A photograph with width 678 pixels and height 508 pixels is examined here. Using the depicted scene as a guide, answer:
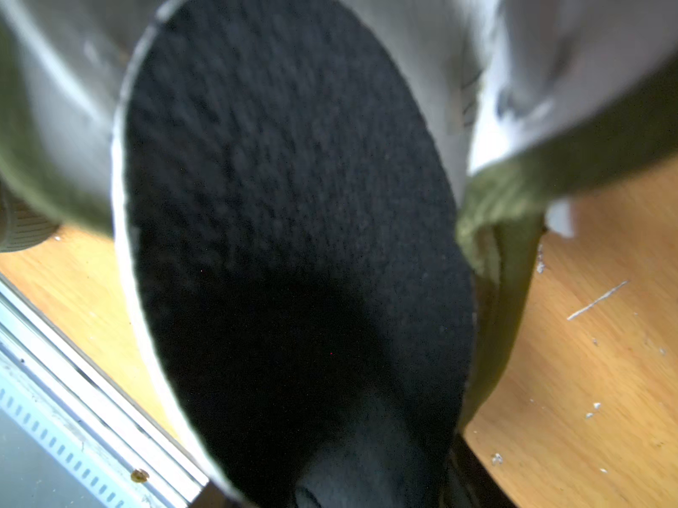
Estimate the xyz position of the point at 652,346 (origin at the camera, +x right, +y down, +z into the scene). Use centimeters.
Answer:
(16.3, 4.5, 14.7)

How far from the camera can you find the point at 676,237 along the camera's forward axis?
5.25 inches

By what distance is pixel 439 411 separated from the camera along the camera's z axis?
68 millimetres

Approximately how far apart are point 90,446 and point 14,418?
9.6 centimetres

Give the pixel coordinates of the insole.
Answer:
(290, 219)

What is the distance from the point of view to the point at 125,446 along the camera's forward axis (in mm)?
270

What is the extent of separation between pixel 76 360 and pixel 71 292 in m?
0.064

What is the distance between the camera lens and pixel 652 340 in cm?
14.6

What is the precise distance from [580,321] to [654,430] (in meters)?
0.073

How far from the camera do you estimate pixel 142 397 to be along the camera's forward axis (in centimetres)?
24.9

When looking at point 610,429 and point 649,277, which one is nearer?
point 649,277

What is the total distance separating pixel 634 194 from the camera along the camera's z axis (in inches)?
5.23

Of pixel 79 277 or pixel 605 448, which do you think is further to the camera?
pixel 79 277

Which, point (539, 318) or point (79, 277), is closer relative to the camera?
point (539, 318)

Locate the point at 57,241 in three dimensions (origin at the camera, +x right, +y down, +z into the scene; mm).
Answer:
(-225, -9, 228)

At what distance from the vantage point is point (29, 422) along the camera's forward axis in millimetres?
290

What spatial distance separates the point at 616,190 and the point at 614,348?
78 millimetres

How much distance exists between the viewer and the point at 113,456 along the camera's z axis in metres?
0.276
